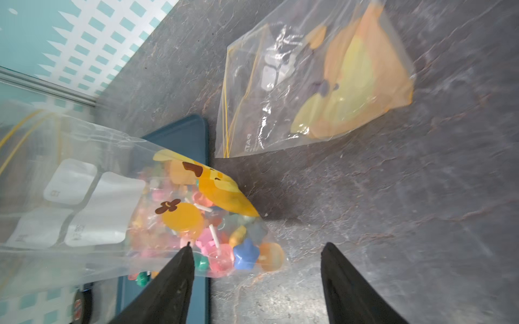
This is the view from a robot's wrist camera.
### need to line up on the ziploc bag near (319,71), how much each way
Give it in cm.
7.5 cm to the right; 7.6 cm up

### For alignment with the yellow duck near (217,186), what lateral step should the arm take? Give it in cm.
3.8 cm to the left

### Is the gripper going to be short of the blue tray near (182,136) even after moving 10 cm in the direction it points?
Yes

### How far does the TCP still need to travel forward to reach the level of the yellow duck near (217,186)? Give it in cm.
Roughly 8.4 cm

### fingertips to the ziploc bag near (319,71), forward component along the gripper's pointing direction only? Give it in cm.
Roughly 17.4 cm

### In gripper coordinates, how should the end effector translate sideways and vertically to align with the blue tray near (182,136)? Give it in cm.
14.0 cm to the left; 3.4 cm down

